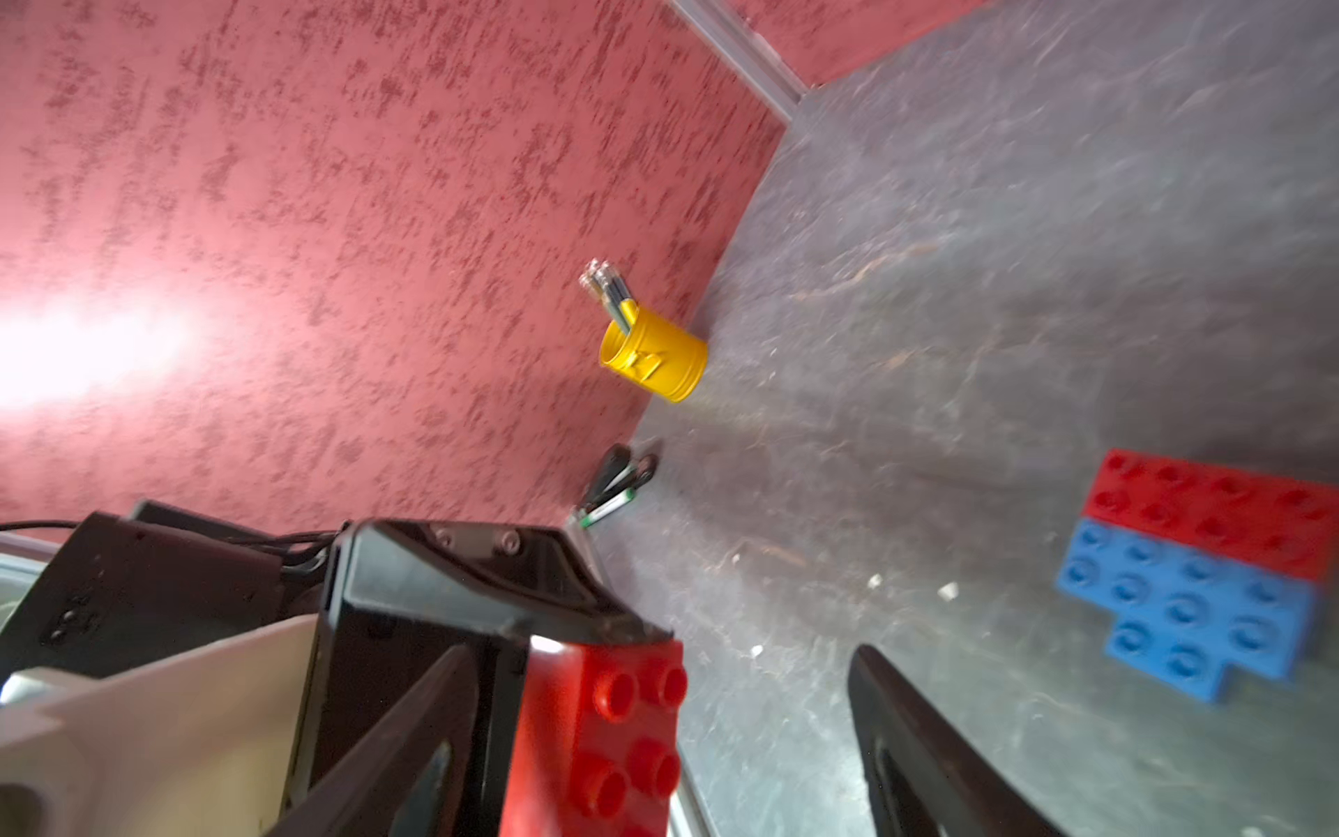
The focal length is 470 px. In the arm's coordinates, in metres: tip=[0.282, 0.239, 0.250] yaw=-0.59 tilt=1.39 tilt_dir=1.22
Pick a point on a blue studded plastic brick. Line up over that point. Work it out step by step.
Blue studded plastic brick: at (1206, 614)
Going straight down, the gripper lands at: (1121, 817)
Error right in the picture ≈ 0.068 m
Error up in the picture ≈ 0.043 m
Picture right, in the arm's axes = (cos(yaw), sin(yaw)) = (cos(-0.59), sin(-0.59)) = (0.831, -0.556)
Picture up, in the arm's axes = (-sin(yaw), cos(yaw)) = (0.556, 0.831)
Move = error right × picture right + error up × picture up = 0.068 × (0.831, -0.556) + 0.043 × (0.556, 0.831) = (0.080, -0.002) m
New position = tip + move = (0.282, 0.239) + (0.080, -0.002) = (0.362, 0.237) m
Distance to move = √(0.080² + (-0.002)²) = 0.080 m
Lined up already (within 0.02 m)? 0.080 ≥ 0.02, so no
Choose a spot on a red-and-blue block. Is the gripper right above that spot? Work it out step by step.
Red-and-blue block: at (1201, 547)
Going straight down, the gripper lands at: (1121, 817)
Error right in the picture ≈ 0.079 m
Error up in the picture ≈ 0.063 m
Picture right, in the arm's axes = (cos(yaw), sin(yaw)) = (cos(-0.59), sin(-0.59)) = (0.831, -0.556)
Picture up, in the arm's axes = (-sin(yaw), cos(yaw)) = (0.556, 0.831)
Move = error right × picture right + error up × picture up = 0.079 × (0.831, -0.556) + 0.063 × (0.556, 0.831) = (0.101, 0.008) m
New position = tip + move = (0.282, 0.239) + (0.101, 0.008) = (0.383, 0.247) m
Distance to move = √(0.101² + 0.008²) = 0.101 m
Lined up (within 0.02 m)? 0.101 ≥ 0.02, so no
